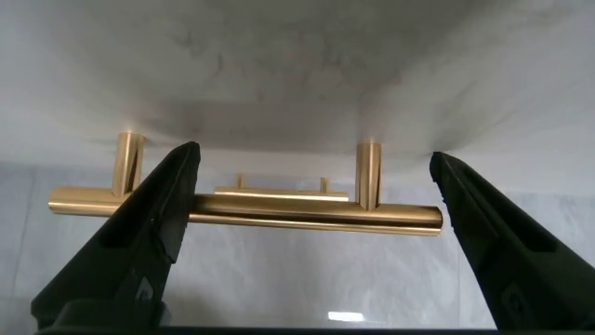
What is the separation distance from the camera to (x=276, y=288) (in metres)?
0.471

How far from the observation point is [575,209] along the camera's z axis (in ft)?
1.478

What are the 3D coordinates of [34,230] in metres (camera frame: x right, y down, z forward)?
(-0.428, 0.104, 0.494)

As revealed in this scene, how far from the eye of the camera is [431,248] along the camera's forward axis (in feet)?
1.503

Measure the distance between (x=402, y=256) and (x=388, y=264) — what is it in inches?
0.97

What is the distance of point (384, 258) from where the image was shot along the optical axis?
0.462 meters

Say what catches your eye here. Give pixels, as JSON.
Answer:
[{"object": "handle bar", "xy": [279, 217]}]

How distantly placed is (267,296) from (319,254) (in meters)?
0.105

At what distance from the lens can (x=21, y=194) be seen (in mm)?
502

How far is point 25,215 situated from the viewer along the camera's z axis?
498 mm

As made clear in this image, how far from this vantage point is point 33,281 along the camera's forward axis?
1.584ft

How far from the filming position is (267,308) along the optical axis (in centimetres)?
47.3

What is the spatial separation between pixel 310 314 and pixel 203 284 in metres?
0.175

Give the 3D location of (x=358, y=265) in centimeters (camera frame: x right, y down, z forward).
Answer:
(9.5, 15.1, 46.5)

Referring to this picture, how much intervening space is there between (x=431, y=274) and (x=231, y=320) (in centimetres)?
31.9
